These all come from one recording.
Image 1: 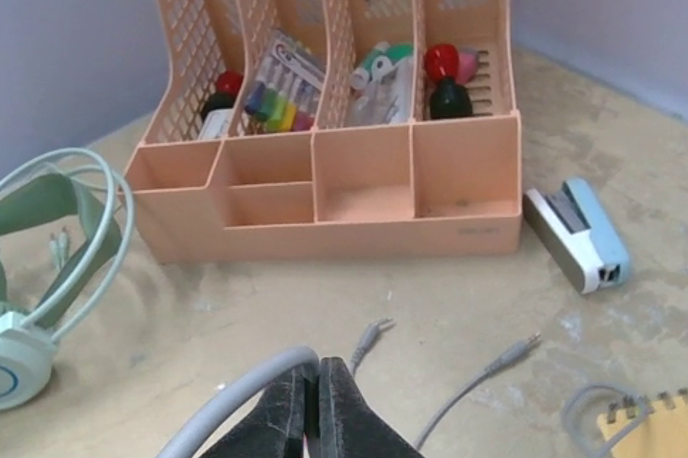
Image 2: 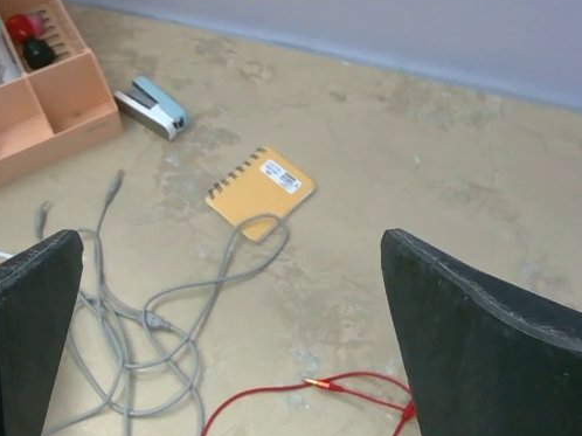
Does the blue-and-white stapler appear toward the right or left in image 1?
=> Right
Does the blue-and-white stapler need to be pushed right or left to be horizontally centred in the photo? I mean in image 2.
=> Right
